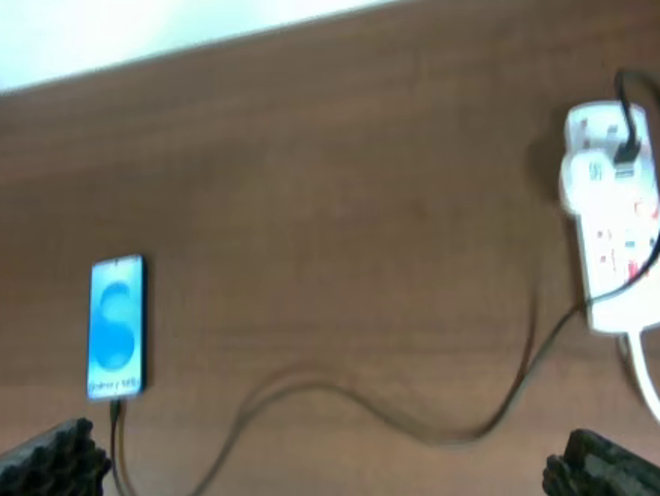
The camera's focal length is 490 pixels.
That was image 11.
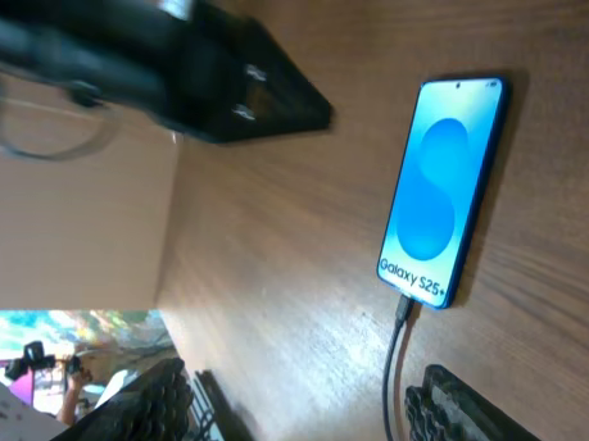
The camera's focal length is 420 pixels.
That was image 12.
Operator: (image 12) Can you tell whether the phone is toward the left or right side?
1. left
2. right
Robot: 2.
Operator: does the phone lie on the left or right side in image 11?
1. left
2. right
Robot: 1.
